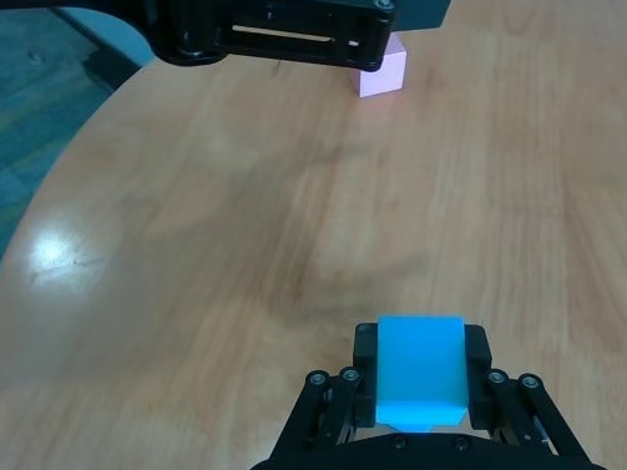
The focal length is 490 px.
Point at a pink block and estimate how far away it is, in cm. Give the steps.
Pixel: (369, 82)
Opposite edges: (358, 92), (406, 53)
Size in pixels = sqrt((406 - 358)^2 + (92 - 53)^2) = 62 px
Actual size ≈ 3.9 cm
Depth = focal length * actual size / size in pixels = 490 * 3.9 / 62 = 30.8 cm
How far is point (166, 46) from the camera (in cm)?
11.2
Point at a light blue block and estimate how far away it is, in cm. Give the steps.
Pixel: (423, 387)
Opposite edges: (378, 374), (465, 374)
Size in pixels = 465 - 378 = 87 px
Actual size ≈ 2.8 cm
Depth = focal length * actual size / size in pixels = 490 * 2.8 / 87 = 15.8 cm
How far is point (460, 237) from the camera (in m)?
0.266
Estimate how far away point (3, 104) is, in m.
1.288
